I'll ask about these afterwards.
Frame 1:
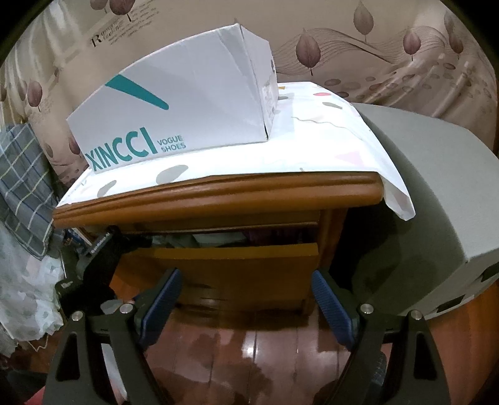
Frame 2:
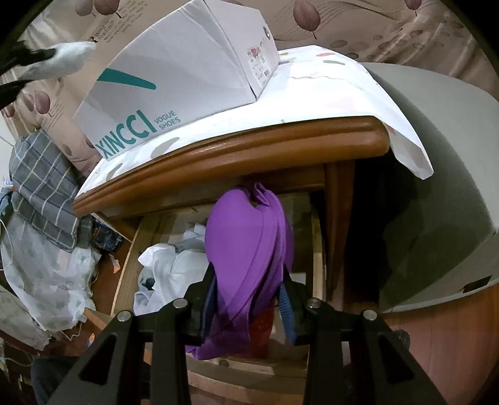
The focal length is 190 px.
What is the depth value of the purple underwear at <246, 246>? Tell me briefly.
Looks like 101 millimetres.
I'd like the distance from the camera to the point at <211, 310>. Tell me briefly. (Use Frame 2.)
The depth is 85 millimetres.
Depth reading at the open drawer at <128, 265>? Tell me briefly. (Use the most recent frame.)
Roughly 334 millimetres from the viewpoint.
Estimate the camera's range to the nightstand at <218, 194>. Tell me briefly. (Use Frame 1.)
It's roughly 143 millimetres from the lens.
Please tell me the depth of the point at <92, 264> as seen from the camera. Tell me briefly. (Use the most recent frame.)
The camera is 839 millimetres from the point at <92, 264>.
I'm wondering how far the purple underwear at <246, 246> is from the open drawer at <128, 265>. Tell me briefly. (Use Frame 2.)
348 millimetres
